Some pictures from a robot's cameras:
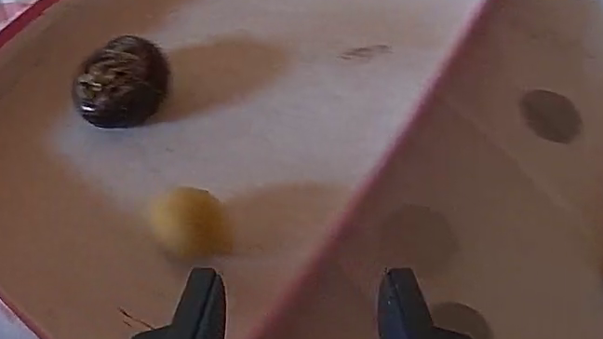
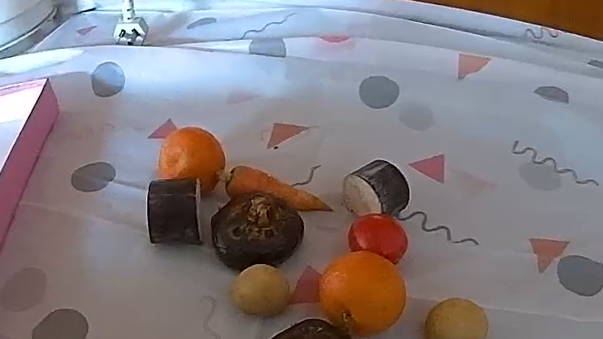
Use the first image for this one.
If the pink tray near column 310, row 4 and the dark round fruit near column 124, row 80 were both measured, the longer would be the pink tray.
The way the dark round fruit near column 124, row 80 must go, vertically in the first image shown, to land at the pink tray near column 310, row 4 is up.
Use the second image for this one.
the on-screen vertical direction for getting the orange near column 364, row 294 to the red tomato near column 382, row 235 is up
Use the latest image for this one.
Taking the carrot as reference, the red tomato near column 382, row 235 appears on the right side in the photo.
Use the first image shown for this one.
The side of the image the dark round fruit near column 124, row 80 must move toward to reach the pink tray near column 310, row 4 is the right.
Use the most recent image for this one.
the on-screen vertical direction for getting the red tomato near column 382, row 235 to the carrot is up
